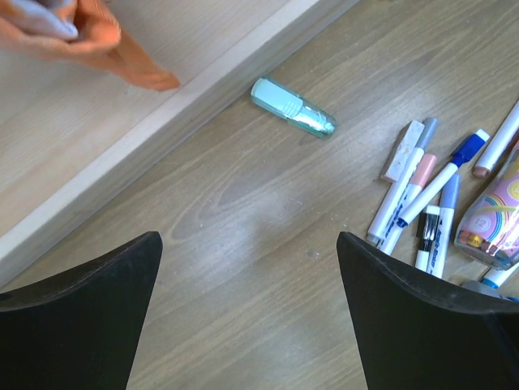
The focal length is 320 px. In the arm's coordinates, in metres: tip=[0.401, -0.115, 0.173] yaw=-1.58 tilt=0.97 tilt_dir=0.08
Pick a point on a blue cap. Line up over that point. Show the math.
Blue cap: pixel (451, 190)
Where the gripper would land: (274, 233)
Gap right in the image ≈ 0.156 m
Gap up in the image ≈ 0.037 m
Image right, in the arm's axes = (cos(yaw), sin(yaw)) = (cos(-1.58), sin(-1.58)) = (-0.009, -1.000)
Image up, in the arm's axes = (-sin(yaw), cos(yaw)) = (1.000, -0.009)
Move = gap right × image right + gap up × image up = 0.156 × (-0.009, -1.000) + 0.037 × (1.000, -0.009) = (0.036, -0.156) m
Target = tip + move = (0.401, -0.115) + (0.036, -0.156) = (0.437, -0.271) m
Length of the move = √(0.036² + (-0.156)²) = 0.160 m
Lined up already (within 0.02 m)? 0.160 ≥ 0.02, so no
